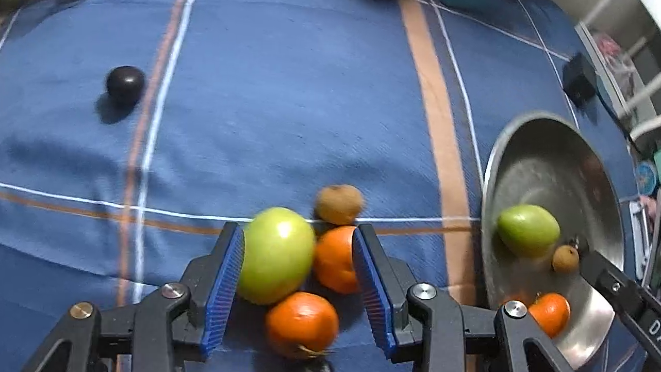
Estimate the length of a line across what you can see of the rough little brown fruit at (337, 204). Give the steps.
True size ≈ 2.7 cm
Edge pixels: (316, 199), (362, 210)
Apparent size = √((362 - 316)² + (210 - 199)²) = 47 px
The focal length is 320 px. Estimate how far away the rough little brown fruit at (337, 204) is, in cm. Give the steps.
Depth = focal length × true size / apparent size = 320 × 2.7 / 47 = 18.4 cm
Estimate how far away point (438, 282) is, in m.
0.175
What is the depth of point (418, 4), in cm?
28.6
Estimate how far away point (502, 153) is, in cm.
19.1
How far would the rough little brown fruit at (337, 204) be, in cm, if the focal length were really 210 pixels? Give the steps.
Depth = focal length × true size / apparent size = 210 × 2.7 / 47 = 12.1 cm
